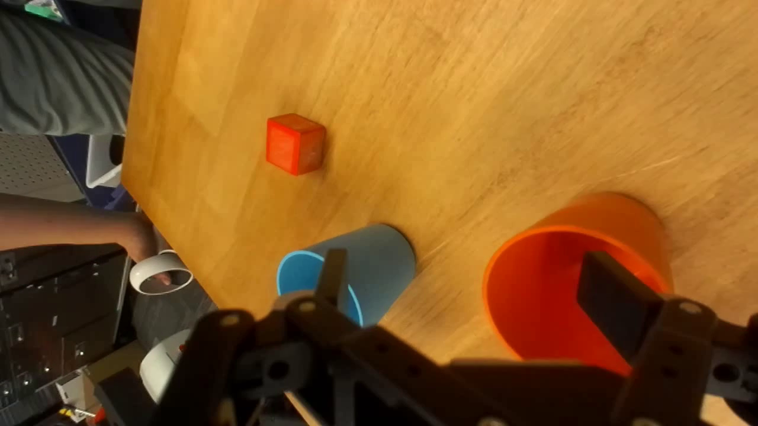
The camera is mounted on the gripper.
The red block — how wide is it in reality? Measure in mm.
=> 44 millimeters
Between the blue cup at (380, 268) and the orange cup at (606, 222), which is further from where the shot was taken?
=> the blue cup
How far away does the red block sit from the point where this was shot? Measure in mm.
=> 325 millimeters
